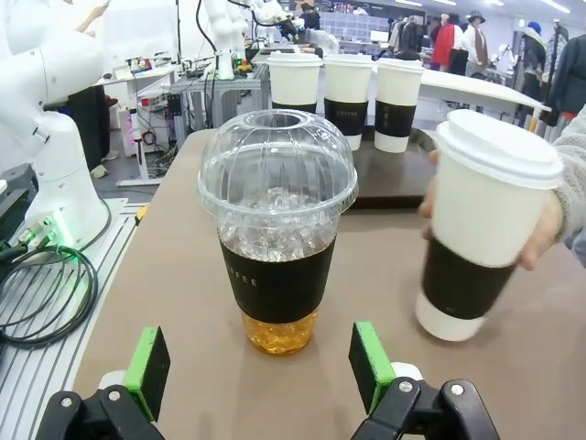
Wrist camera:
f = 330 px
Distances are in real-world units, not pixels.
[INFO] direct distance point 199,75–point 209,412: 230.6 cm
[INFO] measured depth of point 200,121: 228.4 cm
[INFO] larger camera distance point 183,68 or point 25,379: point 183,68
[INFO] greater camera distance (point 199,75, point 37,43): point 199,75
